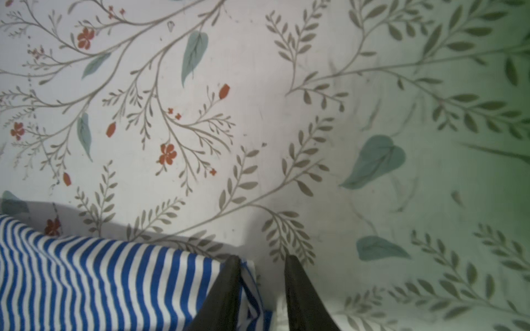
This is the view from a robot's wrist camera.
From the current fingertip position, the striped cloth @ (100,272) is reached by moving 4 inches to the left, 1 inch down and 0 inches forward.
